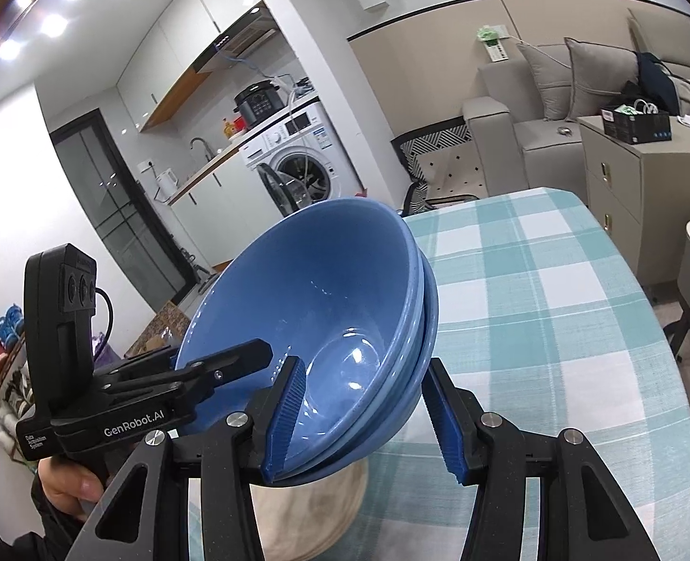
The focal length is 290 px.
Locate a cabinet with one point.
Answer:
(646, 173)

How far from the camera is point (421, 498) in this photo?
0.592 feet

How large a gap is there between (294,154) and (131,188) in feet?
5.516

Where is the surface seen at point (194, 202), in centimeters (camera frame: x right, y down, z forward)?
(-127.7, -66.3, 215.4)

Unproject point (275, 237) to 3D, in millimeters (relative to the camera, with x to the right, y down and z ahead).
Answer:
(-51, -32, 206)

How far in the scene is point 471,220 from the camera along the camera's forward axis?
0.478 meters

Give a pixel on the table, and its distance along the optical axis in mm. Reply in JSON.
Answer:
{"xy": [560, 321], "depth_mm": 242}

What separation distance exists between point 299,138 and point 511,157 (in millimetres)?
1056

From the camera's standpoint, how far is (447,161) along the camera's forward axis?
1.752 metres

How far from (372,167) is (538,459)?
1548 millimetres

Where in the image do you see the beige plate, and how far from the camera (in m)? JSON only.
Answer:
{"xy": [310, 510], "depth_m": 0.195}

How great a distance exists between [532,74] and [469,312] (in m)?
1.567

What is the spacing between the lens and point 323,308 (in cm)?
20.9

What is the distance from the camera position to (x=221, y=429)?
0.071m

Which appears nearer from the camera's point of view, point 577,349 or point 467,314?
point 577,349

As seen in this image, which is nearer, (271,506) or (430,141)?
(271,506)

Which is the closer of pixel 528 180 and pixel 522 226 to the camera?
pixel 522 226

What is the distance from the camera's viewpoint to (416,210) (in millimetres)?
1678

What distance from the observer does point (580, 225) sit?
0.328 meters

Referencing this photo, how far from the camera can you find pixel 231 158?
172.6 centimetres
